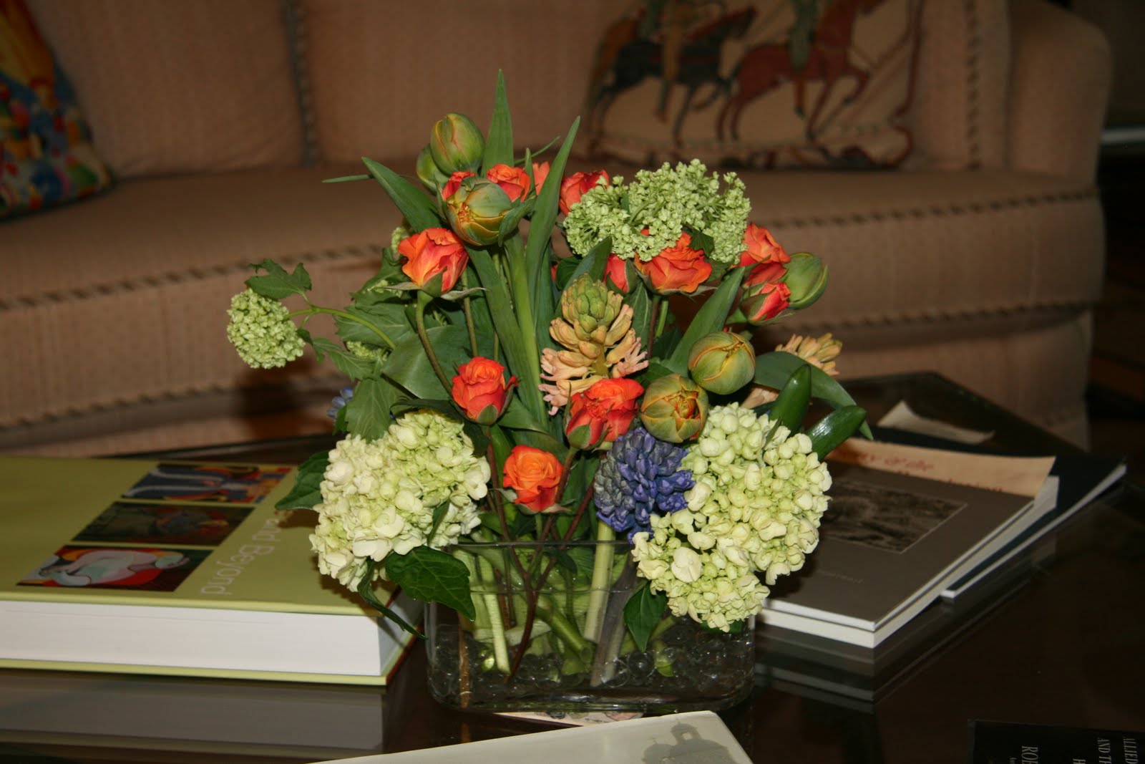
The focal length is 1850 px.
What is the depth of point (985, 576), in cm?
136.4
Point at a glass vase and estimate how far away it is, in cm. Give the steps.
Position in the image: (575, 638)
Endpoints: (426, 615), (753, 666)
Apparent span = √((753 - 426)² + (666 - 615)²) = 331 px
Actual span ≈ 20.9 cm
Depth = focal length · actual span / apparent span = 1850 · 20.9 / 331 = 116.8 cm
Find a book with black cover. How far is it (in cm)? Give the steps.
Position in the image: (889, 553)
Endpoints: (767, 624), (1026, 496)
Apparent span = √((1026 - 767)² + (624 - 496)²) = 289 px
Actual span ≈ 21.0 cm
Depth = focal length · actual span / apparent span = 1850 · 21.0 / 289 = 134.4 cm
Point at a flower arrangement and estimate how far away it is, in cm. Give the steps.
Position in the image: (562, 397)
Endpoints: (237, 297), (828, 485)
Apparent span = √((828 - 237)² + (485 - 297)²) = 620 px
Actual span ≈ 36.8 cm
Depth = focal length · actual span / apparent span = 1850 · 36.8 / 620 = 109.8 cm
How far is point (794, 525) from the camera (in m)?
1.081
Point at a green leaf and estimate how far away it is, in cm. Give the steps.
Position in the image: (819, 379)
Endpoints: (757, 356), (873, 435)
Apparent span = √((873 - 757)² + (435 - 356)²) = 140 px
Actual span ≈ 8.7 cm
Depth = focal length · actual span / apparent span = 1850 · 8.7 / 140 = 115.0 cm
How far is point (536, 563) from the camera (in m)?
1.133
